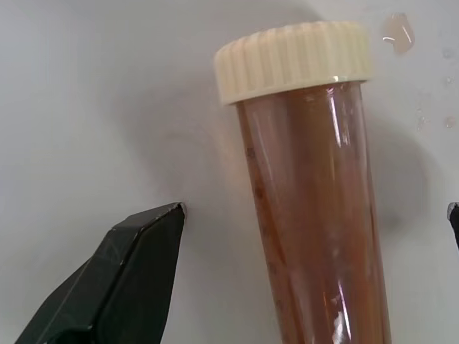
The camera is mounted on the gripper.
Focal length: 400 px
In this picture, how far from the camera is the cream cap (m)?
0.076 metres
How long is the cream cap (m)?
0.032 metres
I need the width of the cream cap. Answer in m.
0.012 metres
